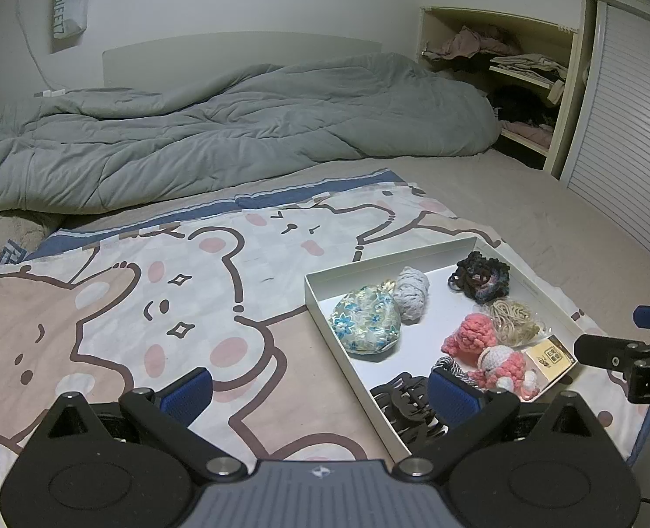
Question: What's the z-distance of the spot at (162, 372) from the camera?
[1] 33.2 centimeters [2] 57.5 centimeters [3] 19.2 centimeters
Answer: 1

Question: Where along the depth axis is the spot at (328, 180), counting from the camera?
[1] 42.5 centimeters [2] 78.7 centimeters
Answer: 2

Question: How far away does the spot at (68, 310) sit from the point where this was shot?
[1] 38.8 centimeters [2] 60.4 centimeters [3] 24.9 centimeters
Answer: 1

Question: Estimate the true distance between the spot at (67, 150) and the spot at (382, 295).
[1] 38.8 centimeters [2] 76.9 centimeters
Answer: 2

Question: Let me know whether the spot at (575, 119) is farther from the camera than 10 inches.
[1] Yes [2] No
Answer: 1

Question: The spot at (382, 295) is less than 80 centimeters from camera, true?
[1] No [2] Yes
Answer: 2

